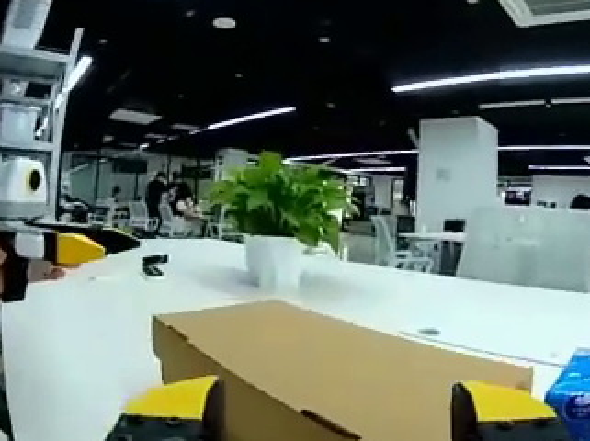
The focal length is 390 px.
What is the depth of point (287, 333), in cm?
32.6
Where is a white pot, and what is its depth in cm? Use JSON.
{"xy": [271, 258], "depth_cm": 93.2}
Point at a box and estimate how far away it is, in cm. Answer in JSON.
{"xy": [337, 416], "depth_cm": 18.6}
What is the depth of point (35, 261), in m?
0.298
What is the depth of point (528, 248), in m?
1.111
